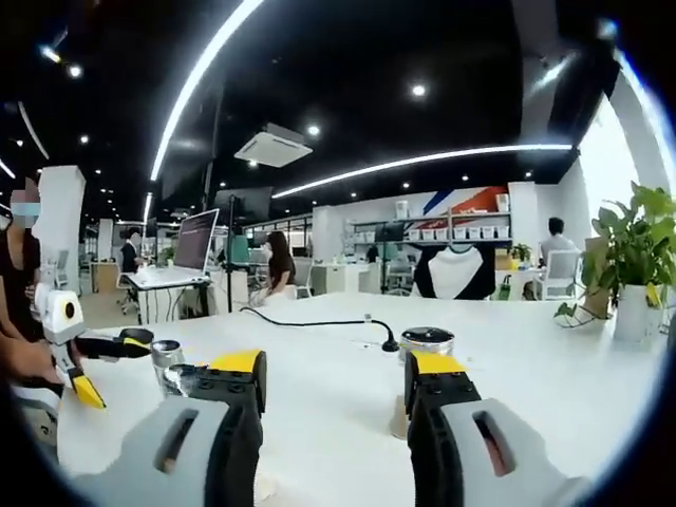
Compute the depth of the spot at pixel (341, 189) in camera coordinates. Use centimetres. Its depth is about 560.8 centimetres.
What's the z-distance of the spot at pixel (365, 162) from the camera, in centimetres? That's 425.9 centimetres.
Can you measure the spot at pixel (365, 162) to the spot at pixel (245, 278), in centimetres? About 333.9 centimetres, straight-line.
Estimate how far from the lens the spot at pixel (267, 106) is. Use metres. Close to 2.444 metres.
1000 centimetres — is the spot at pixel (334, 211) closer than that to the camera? Yes.
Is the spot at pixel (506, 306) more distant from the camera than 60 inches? No.
